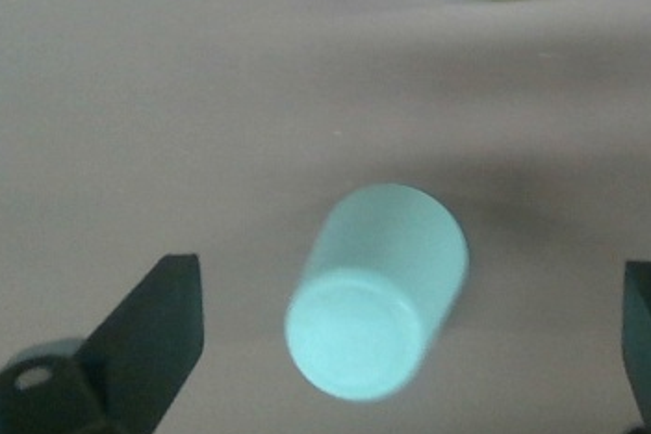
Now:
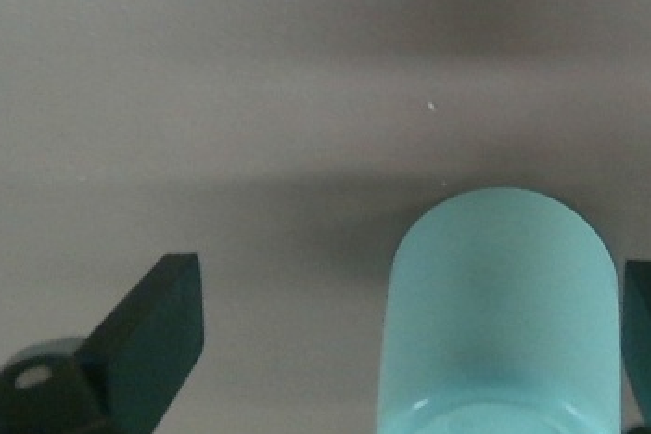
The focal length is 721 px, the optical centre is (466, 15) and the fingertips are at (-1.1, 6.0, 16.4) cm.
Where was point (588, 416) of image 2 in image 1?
[409, 306]
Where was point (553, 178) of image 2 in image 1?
[418, 176]
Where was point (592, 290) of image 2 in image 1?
[435, 243]
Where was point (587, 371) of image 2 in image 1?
[416, 284]
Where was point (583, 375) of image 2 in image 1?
[412, 282]
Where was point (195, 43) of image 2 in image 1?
[188, 100]
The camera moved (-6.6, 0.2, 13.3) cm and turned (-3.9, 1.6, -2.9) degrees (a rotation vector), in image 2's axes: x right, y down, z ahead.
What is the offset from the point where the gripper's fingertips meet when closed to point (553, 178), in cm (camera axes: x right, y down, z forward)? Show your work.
Match in image 1: (418, 176)
Lens distortion: small
Corrected for the turn = (418, 176) rotated by (3.9, -1.6, 2.9) degrees = (392, 122)
Parallax in x = 392 - 553 = -161 px
Pixels from centre = 392 - 466 = -74 px
Depth = (focal length * move right - pixels from centre * move ahead) / parallax = (721 * (-6.6) - (-74) * 13.3) / (-161) = (-4758.6 - (-984.2)) / (-161) = -3774.4 / (-161) = 23.4 cm
Right of the camera = (x - centre x) * depth / focal length = (553 - 466) * 23.4 / 721 = 2.8 cm
Down from the camera = (y - centre y) * depth / focal length = (178 - 15) * 23.4 / 721 = 5.3 cm
From the fingertips = (right, down, depth) - fingertips = (2.8, 5.3, 23.4) - (-1.1, 6.0, 16.4) = (3.9, -0.7, 7.0) cm
Is that point where the fingertips would close? no
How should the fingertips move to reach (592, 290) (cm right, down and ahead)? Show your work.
Match in image 1: (435, 243)
Lens distortion: small
Corrected for the turn = (435, 243) rotated by (3.9, -1.6, 2.9) degrees = (405, 188)
Parallax in x = 405 - 592 = -187 px
Pixels from centre = 405 - 466 = -61 px
Depth = (focal length * move right - pixels from centre * move ahead) / parallax = (721 * (-6.6) - (-61) * 13.3) / (-187) = (-4758.6 - (-811.3)) / (-187) = -3947.3 / (-187) = 21.1 cm
Right of the camera = (x - centre x) * depth / focal length = (592 - 466) * 21.1 / 721 = 3.7 cm
Down from the camera = (y - centre y) * depth / focal length = (290 - 15) * 21.1 / 721 = 8.0 cm
From the fingertips = (right, down, depth) - fingertips = (3.7, 8.0, 21.1) - (-1.1, 6.0, 16.4) = (4.8, 2.0, 4.7) cm
Is that point where the fingertips would close? no
